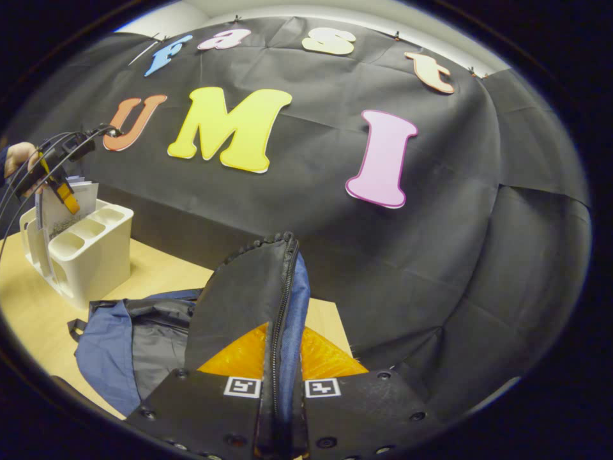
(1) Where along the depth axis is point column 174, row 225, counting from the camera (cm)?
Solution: 57.4
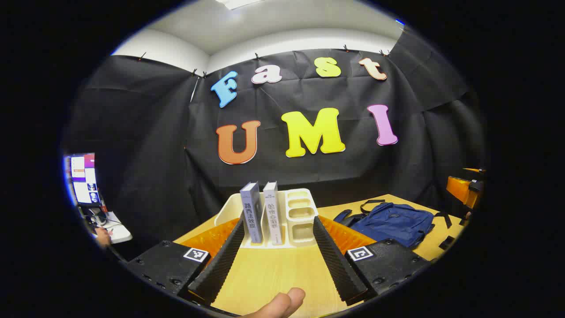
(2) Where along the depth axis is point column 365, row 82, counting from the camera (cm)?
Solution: 70.5
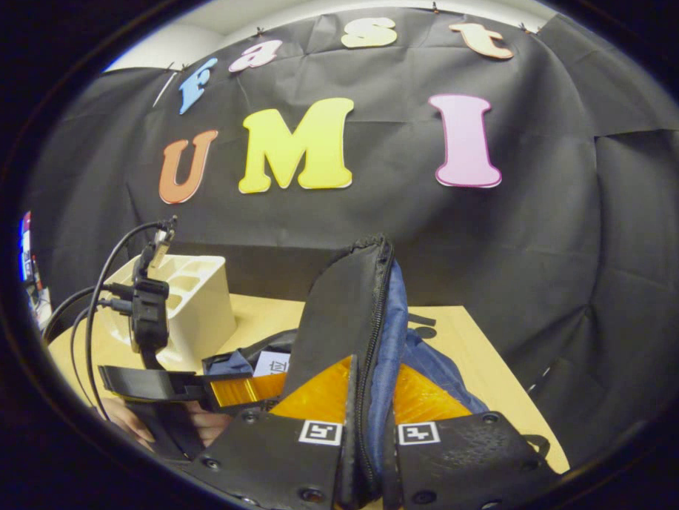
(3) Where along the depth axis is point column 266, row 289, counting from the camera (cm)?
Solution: 73.8
